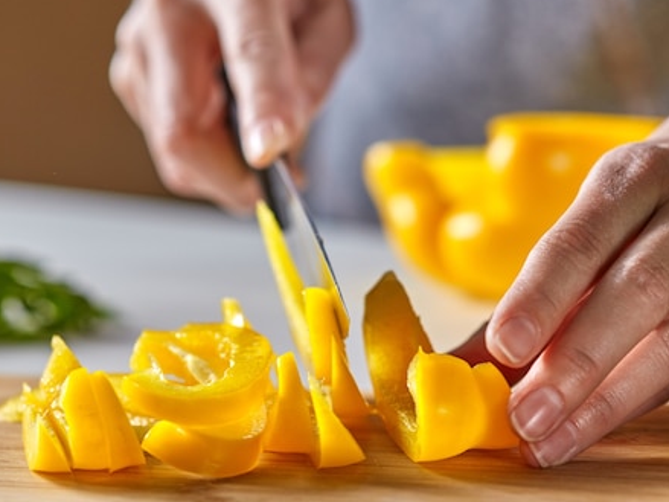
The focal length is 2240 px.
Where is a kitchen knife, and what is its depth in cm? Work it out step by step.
Position in the image: (290, 215)
Endpoints: (223, 69), (345, 334)
Size in the image = sqrt((345 - 223)^2 + (334 - 69)^2) = 292 px
Physical size ≈ 8.7 cm
Depth = focal length * physical size / size in the image = 2240 * 8.7 / 292 = 66.7 cm
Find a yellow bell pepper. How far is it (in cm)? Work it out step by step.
Position in the image: (489, 193)
Endpoints: (389, 238), (657, 119)
Size in the image = sqrt((657 - 389)^2 + (238 - 119)^2) = 293 px
Physical size ≈ 10.1 cm
Depth = focal length * physical size / size in the image = 2240 * 10.1 / 293 = 77.2 cm
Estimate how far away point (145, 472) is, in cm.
55.9
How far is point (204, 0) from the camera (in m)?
0.774
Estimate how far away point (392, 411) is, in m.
0.577
